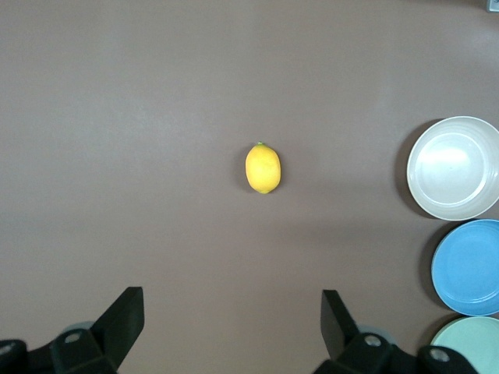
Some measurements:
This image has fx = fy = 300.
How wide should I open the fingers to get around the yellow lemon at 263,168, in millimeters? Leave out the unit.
63

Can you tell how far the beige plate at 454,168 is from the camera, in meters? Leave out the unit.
0.580

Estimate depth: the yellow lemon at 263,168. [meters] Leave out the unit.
0.523

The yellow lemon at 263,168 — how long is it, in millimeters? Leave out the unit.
89

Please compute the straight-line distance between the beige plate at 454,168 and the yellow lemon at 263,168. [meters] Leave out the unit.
0.377

